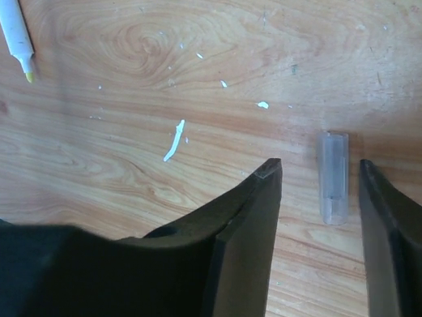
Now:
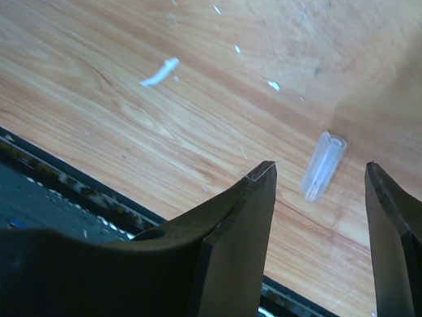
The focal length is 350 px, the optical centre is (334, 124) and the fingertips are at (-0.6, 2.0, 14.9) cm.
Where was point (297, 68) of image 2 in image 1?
[276, 75]
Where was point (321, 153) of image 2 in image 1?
[327, 158]
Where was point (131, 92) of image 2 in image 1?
[159, 173]
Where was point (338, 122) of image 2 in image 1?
[332, 115]
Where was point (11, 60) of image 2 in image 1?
[79, 183]
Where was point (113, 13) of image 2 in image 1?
[134, 102]
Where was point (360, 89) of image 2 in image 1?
[339, 66]
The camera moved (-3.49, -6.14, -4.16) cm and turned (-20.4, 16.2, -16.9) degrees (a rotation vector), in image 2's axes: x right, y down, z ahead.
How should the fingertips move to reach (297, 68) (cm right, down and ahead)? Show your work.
In image 1: (276, 75)
Lens distortion: small
With the camera's turn undone = (276, 75) rotated by (20.4, -16.2, 16.9) degrees = (193, -112)
Shift in y = -112 - 68 = -180 px
Pixels from centre = -112 - 124 = -236 px
Depth = (focal length × move down - pixels from centre × move ahead) / shift = (350 × (-6.14) - (-236) × (-4.16)) / (-180) = (-2149 - 981.76) / (-180) = -3130.76 / (-180) = 17.4 cm
Right of the camera = (x - centre x) × depth / focal length = (297 - 334) × 17.4 / 350 = -1.8 cm
Down from the camera = (y - centre y) × depth / focal length = (68 - 124) × 17.4 / 350 = -2.8 cm
From the fingertips = (right, down, depth) - fingertips = (-1.8, -2.8, 17.4) - (-0.6, 2.0, 14.9) = (-1.2, -4.8, 2.5) cm
Between the fingers? no
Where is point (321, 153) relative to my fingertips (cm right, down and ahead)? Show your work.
In image 1: (327, 158)
Lens distortion: small
With the camera's turn undone = (327, 158) rotated by (20.4, -16.2, 16.9) degrees = (232, 11)
Shift in y = 11 - 153 = -142 px
Pixels from centre = 11 - 124 = -113 px
Depth = (focal length × move down - pixels from centre × move ahead) / shift = (350 × (-6.14) - (-113) × (-4.16)) / (-142) = (-2149 - 470.08) / (-142) = -2619.08 / (-142) = 18.4 cm
Right of the camera = (x - centre x) × depth / focal length = (321 - 334) × 18.4 / 350 = -0.7 cm
Down from the camera = (y - centre y) × depth / focal length = (153 - 124) × 18.4 / 350 = 1.5 cm
From the fingertips = (right, down, depth) - fingertips = (-0.7, 1.5, 18.4) - (-0.6, 2.0, 14.9) = (-0.1, -0.5, 3.5) cm
Between the fingers? no
